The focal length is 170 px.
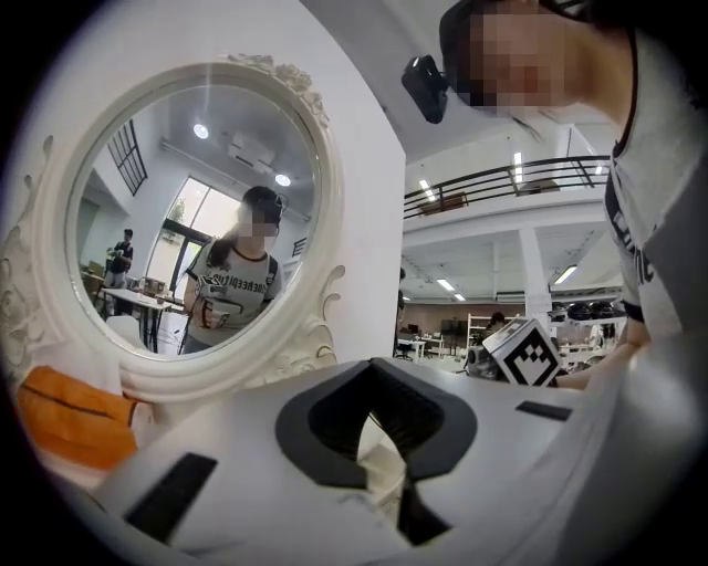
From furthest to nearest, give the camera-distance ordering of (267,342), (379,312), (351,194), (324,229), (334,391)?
(379,312)
(351,194)
(324,229)
(267,342)
(334,391)

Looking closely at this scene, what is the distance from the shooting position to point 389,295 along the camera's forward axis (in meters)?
0.565

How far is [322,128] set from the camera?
0.292 m

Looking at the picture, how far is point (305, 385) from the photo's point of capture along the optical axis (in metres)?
0.071

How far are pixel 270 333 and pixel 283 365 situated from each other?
68 mm

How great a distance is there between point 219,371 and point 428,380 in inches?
10.31

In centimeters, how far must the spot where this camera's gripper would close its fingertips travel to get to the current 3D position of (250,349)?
20.3

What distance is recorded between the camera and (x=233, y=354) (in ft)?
0.634

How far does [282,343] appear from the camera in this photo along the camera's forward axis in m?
0.257

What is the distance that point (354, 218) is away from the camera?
1.368ft

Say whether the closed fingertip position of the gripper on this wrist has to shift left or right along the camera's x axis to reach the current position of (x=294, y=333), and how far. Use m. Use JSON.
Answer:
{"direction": "left", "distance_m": 0.124}

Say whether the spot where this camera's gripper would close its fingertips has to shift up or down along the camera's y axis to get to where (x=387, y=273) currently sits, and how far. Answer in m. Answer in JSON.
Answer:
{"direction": "up", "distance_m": 0.083}

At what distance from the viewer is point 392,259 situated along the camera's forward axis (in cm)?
57.9

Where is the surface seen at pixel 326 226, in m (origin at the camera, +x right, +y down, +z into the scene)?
(-0.068, -0.115, 0.326)

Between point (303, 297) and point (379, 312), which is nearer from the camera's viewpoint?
point (303, 297)

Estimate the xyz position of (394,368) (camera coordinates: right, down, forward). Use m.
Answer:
(0.020, 0.050, 0.089)

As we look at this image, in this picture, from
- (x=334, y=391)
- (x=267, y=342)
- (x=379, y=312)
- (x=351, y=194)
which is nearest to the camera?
(x=334, y=391)

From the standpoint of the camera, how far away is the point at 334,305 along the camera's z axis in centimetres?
36.1

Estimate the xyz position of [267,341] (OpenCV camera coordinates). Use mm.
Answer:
(-144, 91, 231)

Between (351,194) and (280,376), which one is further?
(351,194)

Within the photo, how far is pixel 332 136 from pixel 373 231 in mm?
275

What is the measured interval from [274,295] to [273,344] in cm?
8.2

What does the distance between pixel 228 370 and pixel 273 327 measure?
0.307 ft

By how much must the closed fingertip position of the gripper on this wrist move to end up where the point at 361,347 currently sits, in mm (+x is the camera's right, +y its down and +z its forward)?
(-6, 126, 328)

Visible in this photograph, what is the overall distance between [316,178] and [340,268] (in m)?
0.205

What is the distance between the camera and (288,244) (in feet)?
0.977

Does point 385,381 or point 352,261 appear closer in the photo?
point 385,381
